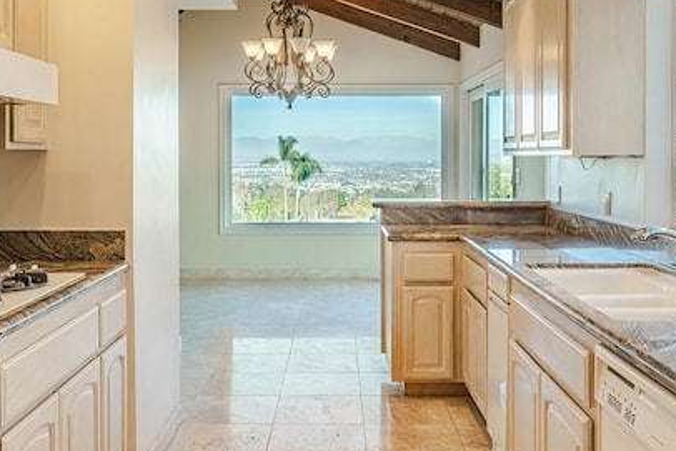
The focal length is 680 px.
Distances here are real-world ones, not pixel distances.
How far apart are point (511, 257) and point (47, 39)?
82.7 inches

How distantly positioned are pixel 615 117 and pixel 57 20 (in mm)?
2399

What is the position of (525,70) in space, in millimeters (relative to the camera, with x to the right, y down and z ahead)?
(1043, -864, 3739)

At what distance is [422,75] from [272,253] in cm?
266

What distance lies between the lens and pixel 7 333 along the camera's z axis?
174cm

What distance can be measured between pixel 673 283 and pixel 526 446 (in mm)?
781

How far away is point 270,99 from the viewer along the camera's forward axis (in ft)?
25.2

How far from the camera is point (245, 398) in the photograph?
3.91 meters

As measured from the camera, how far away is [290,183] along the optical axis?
7.82m

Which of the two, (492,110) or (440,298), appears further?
(492,110)

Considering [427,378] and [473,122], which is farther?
[473,122]

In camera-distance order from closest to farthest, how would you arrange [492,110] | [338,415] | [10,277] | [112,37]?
[10,277] < [112,37] < [338,415] < [492,110]

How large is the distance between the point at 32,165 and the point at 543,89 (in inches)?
95.1

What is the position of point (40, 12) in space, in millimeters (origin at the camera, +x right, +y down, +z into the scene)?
(-1153, -826, 2559)

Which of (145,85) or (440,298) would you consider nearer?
(145,85)

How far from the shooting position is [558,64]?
3.13m

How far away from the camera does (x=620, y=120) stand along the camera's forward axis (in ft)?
9.86

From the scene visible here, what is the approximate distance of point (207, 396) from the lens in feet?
12.9

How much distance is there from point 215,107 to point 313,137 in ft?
3.83

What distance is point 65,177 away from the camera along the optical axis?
8.81 feet

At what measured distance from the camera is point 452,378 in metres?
3.88

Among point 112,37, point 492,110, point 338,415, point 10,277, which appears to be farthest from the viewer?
point 492,110

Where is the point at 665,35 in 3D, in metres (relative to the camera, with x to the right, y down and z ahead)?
(1.45, -0.85, 2.98)
